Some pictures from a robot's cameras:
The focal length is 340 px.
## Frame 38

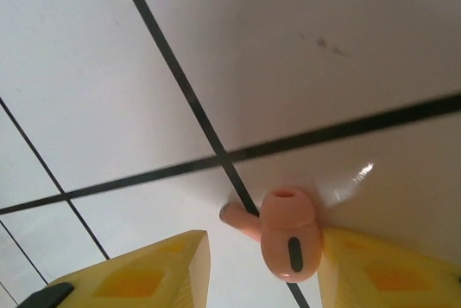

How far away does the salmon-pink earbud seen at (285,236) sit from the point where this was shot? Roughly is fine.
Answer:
The camera is 84 millimeters from the salmon-pink earbud seen at (285,236).
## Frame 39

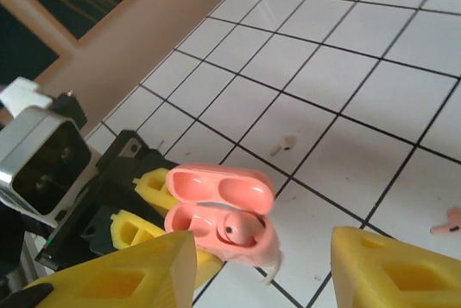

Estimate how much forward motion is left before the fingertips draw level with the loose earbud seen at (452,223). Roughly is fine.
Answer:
161 millimeters forward.
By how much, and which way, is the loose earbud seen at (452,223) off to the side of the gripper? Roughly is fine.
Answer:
174 millimeters right, approximately.
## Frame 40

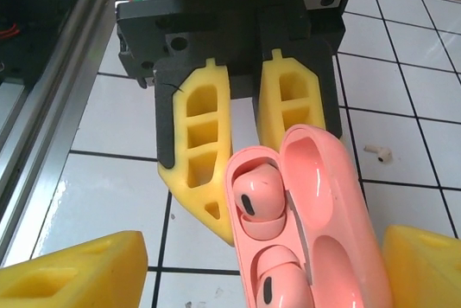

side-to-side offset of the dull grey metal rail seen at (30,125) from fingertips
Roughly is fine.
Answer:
221 millimeters left or so.
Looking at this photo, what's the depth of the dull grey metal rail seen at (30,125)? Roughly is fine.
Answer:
Looks like 329 millimeters.
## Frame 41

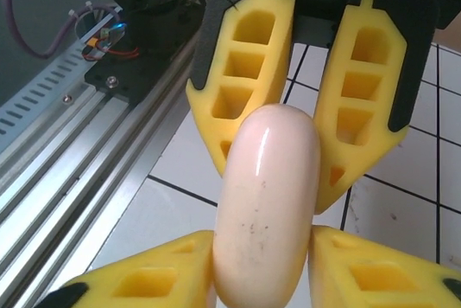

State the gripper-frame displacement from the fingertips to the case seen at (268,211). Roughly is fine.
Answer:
The fingertips need to go 1 millimeter right, 21 millimeters up and 10 millimeters back.
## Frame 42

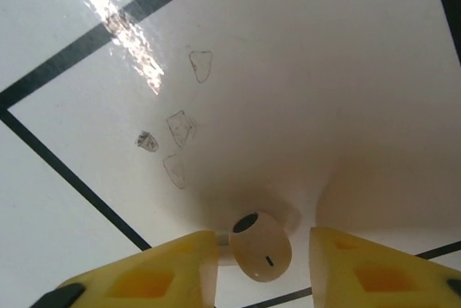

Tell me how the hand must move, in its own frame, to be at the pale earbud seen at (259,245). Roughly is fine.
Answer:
Should be 1 millimeter left, 4 millimeters up and 3 millimeters back.
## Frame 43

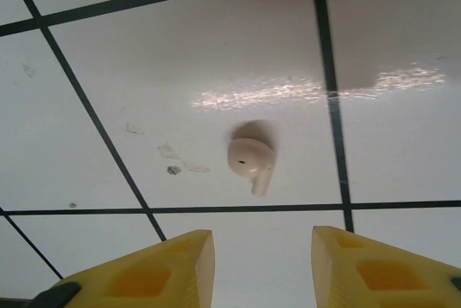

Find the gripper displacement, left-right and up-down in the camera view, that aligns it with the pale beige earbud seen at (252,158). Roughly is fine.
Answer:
The move is 3 millimeters left and 0 millimeters up.
